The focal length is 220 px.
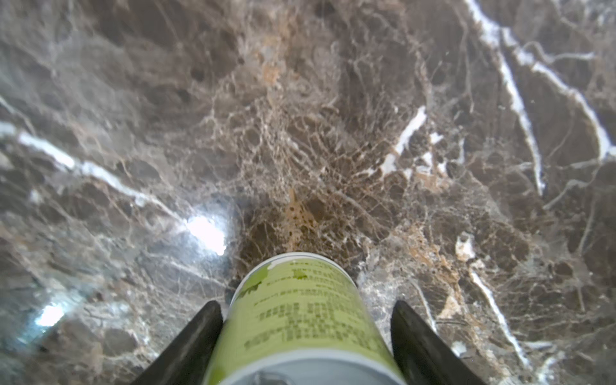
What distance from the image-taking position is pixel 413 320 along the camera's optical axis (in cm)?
8.0

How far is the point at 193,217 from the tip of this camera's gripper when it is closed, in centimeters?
6.9

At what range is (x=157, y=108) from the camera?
0.331ft

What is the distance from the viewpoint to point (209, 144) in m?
0.105

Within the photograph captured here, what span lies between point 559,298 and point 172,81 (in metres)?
0.257

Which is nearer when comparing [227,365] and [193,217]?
[227,365]

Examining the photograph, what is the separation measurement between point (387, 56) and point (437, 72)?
29 millimetres

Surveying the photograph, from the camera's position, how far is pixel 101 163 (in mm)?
102

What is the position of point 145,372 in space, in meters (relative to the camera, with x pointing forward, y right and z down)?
(0.060, -0.045, 0.047)

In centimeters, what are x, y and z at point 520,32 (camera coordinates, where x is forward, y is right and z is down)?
(11.5, 11.5, -8.0)

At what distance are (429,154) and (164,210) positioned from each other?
0.141 meters

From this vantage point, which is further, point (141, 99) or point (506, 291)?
point (506, 291)

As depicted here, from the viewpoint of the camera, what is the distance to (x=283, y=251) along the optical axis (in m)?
0.116

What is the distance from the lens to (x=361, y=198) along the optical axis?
117mm

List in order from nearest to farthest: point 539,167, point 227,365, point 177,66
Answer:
point 227,365
point 177,66
point 539,167

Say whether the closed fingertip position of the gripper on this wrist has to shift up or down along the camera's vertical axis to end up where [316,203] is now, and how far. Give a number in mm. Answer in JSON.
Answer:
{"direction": "up", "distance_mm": 45}

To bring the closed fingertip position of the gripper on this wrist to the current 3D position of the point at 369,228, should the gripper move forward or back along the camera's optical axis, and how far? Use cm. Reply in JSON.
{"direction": "forward", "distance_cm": 2.6}

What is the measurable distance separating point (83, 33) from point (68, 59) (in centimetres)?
1.3

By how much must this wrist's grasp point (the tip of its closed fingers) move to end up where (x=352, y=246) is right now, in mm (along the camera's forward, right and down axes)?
(26, 27, -23)

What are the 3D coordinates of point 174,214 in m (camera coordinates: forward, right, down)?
(0.108, -0.066, 0.010)

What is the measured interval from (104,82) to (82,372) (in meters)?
0.139

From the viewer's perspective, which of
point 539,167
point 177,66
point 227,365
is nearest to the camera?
point 227,365

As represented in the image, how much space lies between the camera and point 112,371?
0.377 feet

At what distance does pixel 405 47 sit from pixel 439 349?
4.82 inches

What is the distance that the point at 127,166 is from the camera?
10.3 cm

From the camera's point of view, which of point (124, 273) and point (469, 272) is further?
point (469, 272)

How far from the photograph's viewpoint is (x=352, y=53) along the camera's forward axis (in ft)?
0.351
